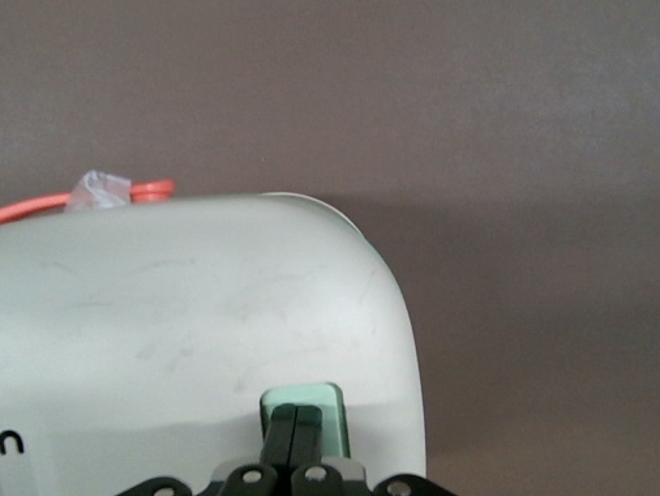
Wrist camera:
(1) Tell me if the surface at (360, 448) is nearer to the camera than 8 centimetres. Reply YES or NO.
Solution: NO
(2) Depth reading at the surface at (402, 324)? Roughly is fine.
Solution: approx. 16 centimetres
(3) What's the depth to the surface at (633, 240)? Roughly is fine.
Solution: approx. 33 centimetres
(4) Can you tell me which is farther away, the surface at (333, 443) or the surface at (495, 277)?
Solution: the surface at (495, 277)
(5) I'd like the distance from the camera to the surface at (534, 187). Roughly is fine.
Solution: approx. 32 centimetres
(6) Not the pixel distance, the real one: how far is the surface at (495, 277) from the surface at (333, 443)? Roughly is fine.
Solution: approx. 21 centimetres
(7) What's the distance between the surface at (633, 240) and the surface at (402, 324)? Roughly is fine.
Solution: approx. 24 centimetres
